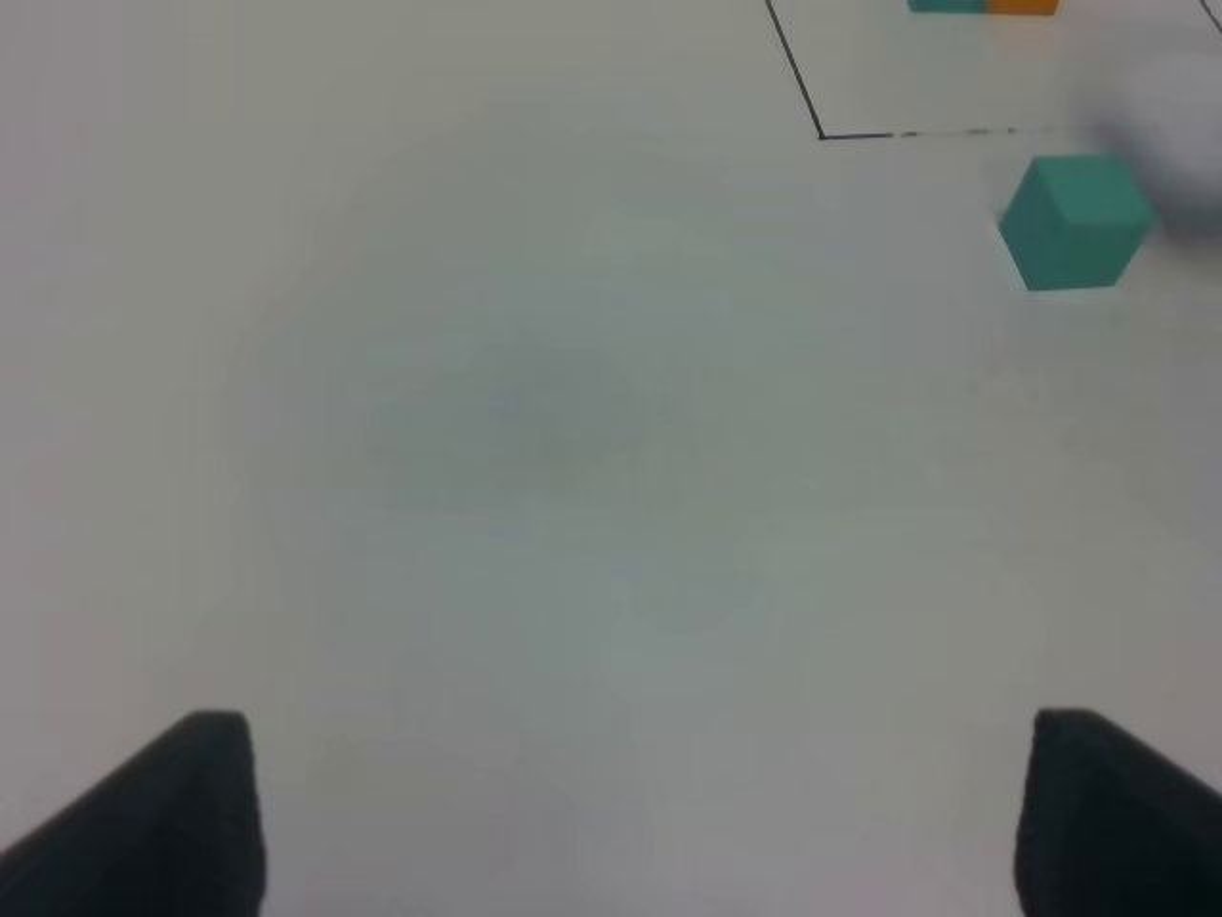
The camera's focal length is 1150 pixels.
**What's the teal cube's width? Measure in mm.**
Maybe 63 mm.

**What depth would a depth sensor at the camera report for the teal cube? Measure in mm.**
I'd say 468 mm.

